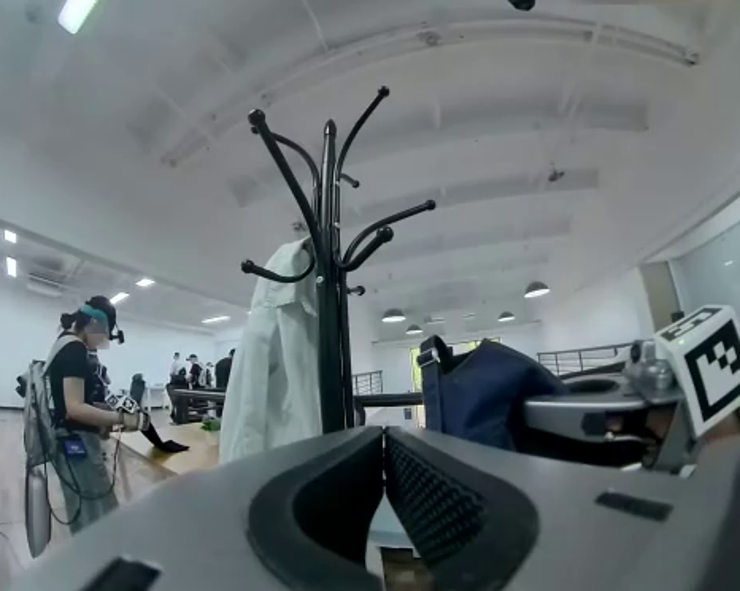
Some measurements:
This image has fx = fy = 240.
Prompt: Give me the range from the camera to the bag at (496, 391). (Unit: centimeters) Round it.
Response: About 17 cm

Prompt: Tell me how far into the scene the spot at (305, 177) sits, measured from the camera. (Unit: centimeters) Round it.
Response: About 285 cm

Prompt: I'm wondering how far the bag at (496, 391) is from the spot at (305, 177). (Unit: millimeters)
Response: About 3248 mm

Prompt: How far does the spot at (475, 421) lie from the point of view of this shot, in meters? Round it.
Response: About 0.16 m

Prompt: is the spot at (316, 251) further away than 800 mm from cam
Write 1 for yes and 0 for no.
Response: 0

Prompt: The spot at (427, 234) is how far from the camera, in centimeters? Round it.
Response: About 418 cm

